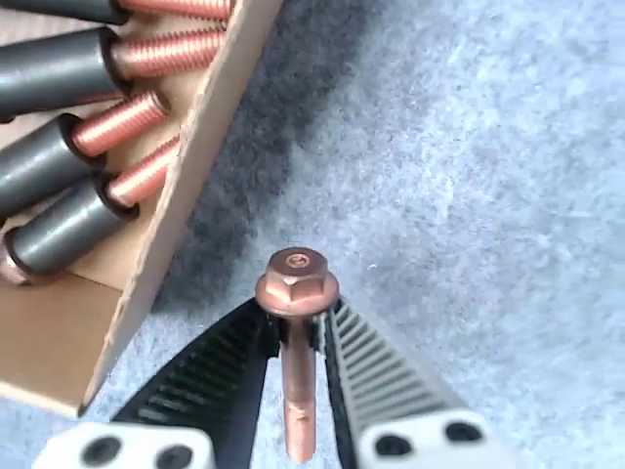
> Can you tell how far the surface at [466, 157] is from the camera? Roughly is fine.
5 inches
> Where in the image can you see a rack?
I can't find the rack in this picture.
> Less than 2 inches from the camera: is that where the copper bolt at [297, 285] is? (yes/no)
No
